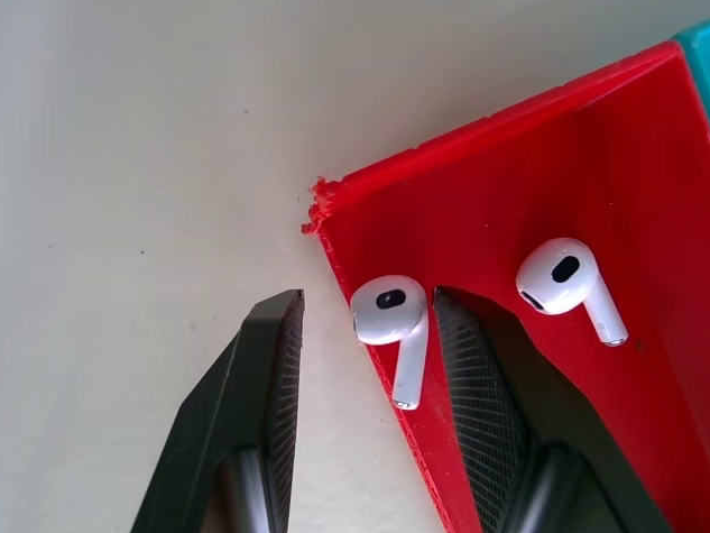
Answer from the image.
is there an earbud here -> yes
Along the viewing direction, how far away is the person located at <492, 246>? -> No person in view, so I can't say.
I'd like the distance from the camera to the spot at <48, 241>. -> It's roughly 114 mm from the lens.
